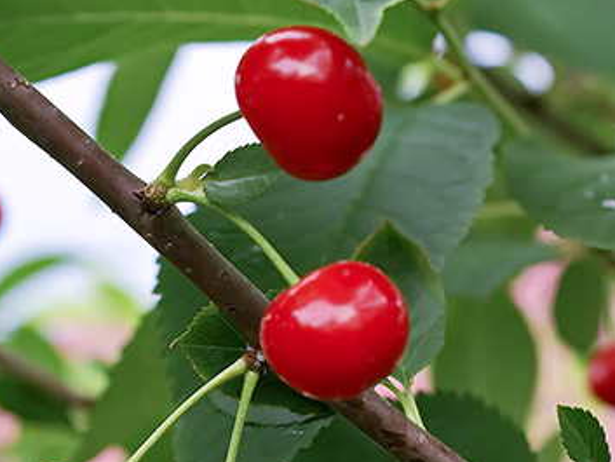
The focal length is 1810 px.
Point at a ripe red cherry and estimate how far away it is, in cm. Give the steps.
Location: (309, 101)
Endpoints: (263, 35), (352, 166)
Span in pixels = √((352 − 263)² + (166 − 35)²) = 158 px
Actual span ≈ 1.9 cm
Depth = focal length × actual span / span in pixels = 1810 × 1.9 / 158 = 21.8 cm
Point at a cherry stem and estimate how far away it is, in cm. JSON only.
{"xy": [230, 461], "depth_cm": 23.6}
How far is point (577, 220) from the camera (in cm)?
30.7
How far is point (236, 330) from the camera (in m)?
0.240
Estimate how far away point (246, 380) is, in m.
0.235
